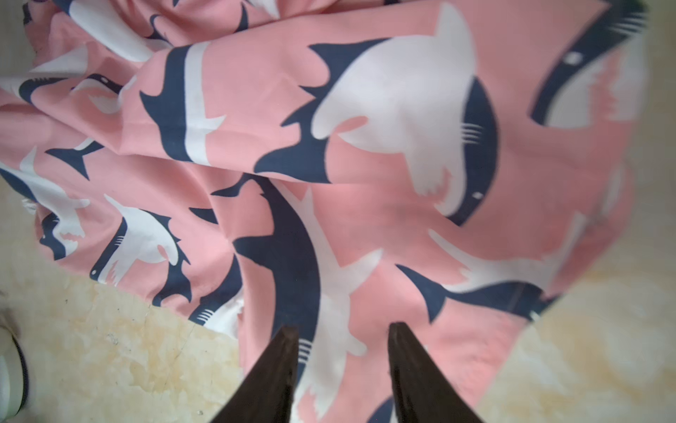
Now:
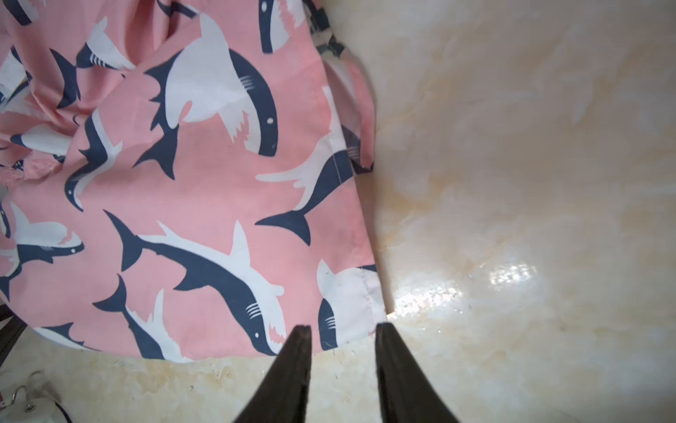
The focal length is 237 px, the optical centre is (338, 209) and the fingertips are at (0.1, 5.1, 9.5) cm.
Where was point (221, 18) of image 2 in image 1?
[480, 26]
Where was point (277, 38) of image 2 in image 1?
[565, 114]
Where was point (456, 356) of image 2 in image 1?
out of view
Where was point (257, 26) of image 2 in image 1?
[540, 75]
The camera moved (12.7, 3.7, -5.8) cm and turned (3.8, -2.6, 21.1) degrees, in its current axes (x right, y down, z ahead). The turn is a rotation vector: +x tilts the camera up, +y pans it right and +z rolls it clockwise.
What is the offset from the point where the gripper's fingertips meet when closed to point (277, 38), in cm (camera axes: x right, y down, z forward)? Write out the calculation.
Match in image 1: (565, 114)
Lens distortion: small
Without the rotation = (565, 114) rotated by (-3.8, 2.6, -21.1) degrees = (530, 51)
Parallax in x = 530 − 277 = 253 px
Pixels from centre = 530 − 338 = 192 px
Depth = (focal length × move right − pixels from centre × move ahead) / parallax = (237 × 12.7 − 192 × (-5.8)) / 253 = (3009.9 − (-1113.6)) / 253 = 4123.5 / 253 = 16.3 cm
Right of the camera ≈ -4.2 cm
Down from the camera ≈ -10.9 cm
Offset = (right, down, depth) − fingertips = (-4.2, -10.9, 16.3) − (0.1, 5.1, 9.5) = (-4.3, -16.0, 6.8) cm
Between the fingers? no
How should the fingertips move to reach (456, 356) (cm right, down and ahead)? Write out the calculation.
Match in image 1: out of view, so can't triangulate
Depth by eye ≈ 17.4 cm
Right of the camera ≈ 8.6 cm
Down from the camera ≈ 10.1 cm
Offset = (right, down, depth) − fingertips = (8.6, 10.1, 17.4) − (0.1, 5.1, 9.5) = (8.5, 5.0, 7.9) cm
Between the fingers? no
